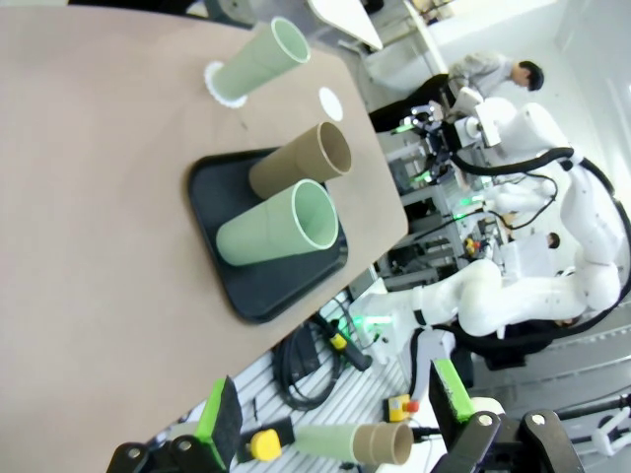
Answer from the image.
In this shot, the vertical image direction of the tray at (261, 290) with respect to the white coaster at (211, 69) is down.
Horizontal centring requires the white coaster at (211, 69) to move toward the right.
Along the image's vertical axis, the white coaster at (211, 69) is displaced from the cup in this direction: up.
